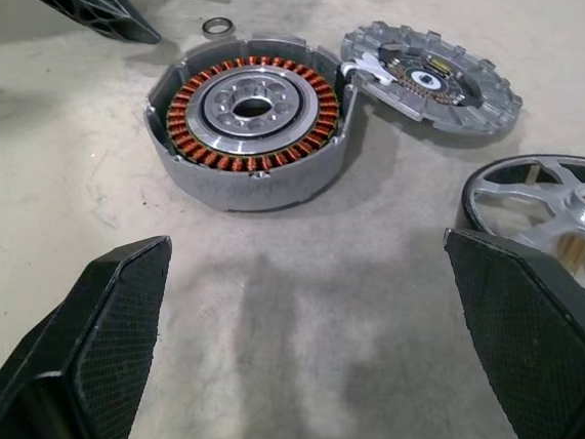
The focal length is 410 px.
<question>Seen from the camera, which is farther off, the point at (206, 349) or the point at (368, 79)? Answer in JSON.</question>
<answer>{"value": "point at (368, 79)"}</answer>
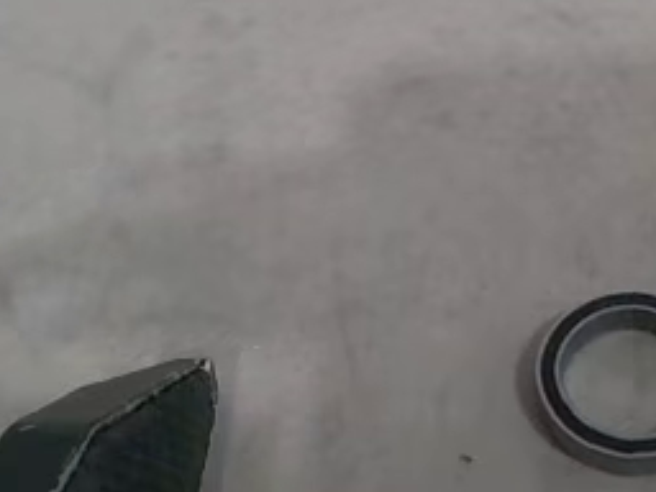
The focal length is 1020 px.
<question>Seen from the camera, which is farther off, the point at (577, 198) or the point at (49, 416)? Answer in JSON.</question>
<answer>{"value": "point at (577, 198)"}</answer>
